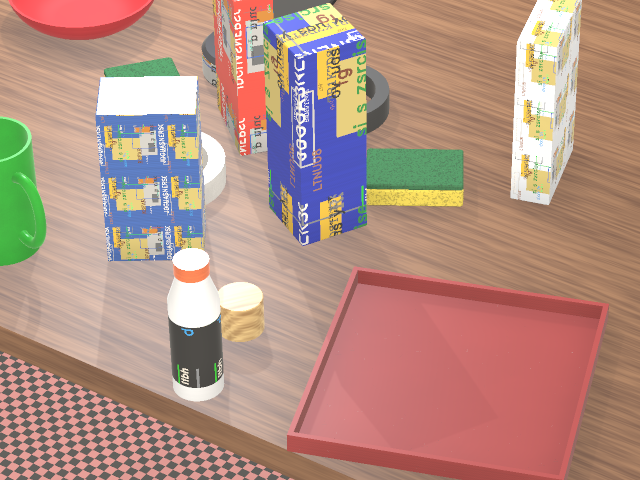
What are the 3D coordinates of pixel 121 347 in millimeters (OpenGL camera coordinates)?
(-172, -93, -2070)

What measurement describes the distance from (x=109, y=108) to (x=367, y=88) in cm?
37.2

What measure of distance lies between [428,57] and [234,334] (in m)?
0.48

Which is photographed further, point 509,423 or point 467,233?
point 467,233

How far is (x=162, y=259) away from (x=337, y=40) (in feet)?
0.86

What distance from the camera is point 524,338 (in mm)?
2066

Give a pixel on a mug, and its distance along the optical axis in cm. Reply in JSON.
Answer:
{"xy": [18, 195], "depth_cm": 212.6}

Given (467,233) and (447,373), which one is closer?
(447,373)

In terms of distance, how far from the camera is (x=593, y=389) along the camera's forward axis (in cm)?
201.6

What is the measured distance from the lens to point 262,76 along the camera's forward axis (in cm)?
224.6

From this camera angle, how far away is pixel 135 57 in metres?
2.44

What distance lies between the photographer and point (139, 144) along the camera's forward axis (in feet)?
6.85

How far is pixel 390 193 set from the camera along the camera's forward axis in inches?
87.25

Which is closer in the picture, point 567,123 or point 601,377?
point 601,377

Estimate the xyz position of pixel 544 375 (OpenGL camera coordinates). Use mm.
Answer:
(191, -115, -2027)

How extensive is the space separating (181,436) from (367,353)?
1192 mm

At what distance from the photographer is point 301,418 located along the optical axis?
197.6cm

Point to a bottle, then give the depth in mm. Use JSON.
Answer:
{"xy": [195, 328], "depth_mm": 1963}

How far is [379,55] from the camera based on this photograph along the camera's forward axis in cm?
243.1
